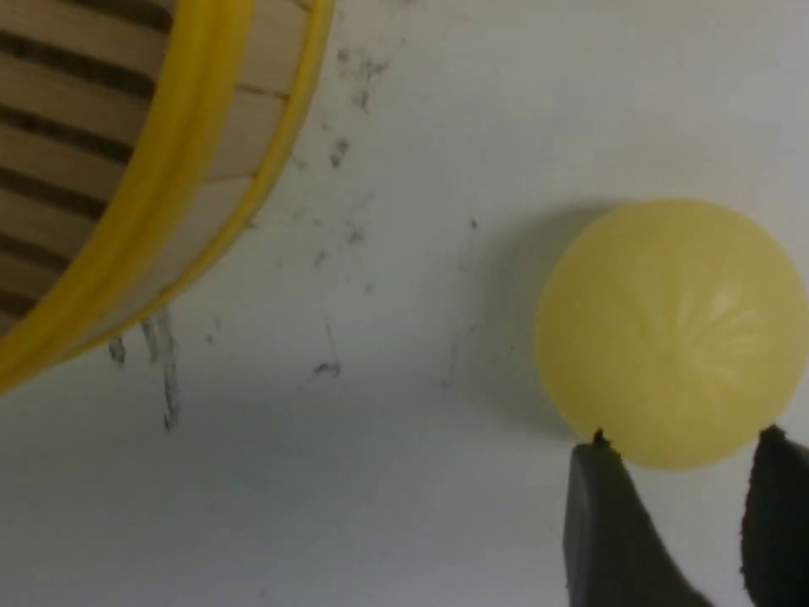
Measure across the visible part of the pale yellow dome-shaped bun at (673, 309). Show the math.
True span ≈ 5.5 cm
Endpoints: (673, 201), (673, 469)
Apparent span = 469 - 201 = 268 px
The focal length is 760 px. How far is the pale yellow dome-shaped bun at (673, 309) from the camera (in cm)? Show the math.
Distance = focal length · true span / apparent span = 760 · 5.5 / 268 = 15.6 cm
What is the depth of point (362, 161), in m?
0.19
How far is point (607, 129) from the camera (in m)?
0.18
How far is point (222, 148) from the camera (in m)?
0.15
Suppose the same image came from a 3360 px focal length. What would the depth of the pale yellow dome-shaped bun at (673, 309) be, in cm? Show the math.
Distance = focal length · true span / apparent span = 3360 · 5.5 / 268 = 69.0 cm
